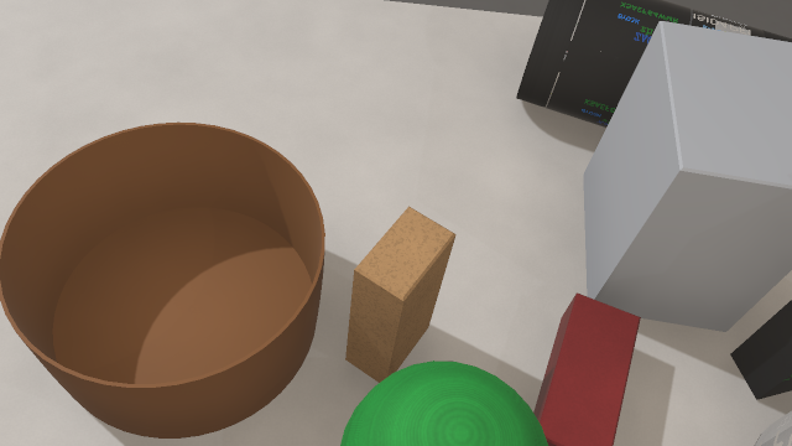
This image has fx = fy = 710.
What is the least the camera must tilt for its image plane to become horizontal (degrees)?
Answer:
36
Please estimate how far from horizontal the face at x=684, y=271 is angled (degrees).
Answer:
90
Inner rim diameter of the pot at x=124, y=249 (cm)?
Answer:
10.4
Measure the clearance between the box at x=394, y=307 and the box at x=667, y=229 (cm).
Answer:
6.9
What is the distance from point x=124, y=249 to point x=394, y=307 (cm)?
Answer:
13.2
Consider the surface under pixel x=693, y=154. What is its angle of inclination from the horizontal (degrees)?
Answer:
0
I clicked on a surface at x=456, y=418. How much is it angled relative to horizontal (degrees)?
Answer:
9
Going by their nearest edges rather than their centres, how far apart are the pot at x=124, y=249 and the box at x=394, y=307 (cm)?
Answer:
1.2
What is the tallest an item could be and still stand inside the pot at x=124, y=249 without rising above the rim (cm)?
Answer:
5.0
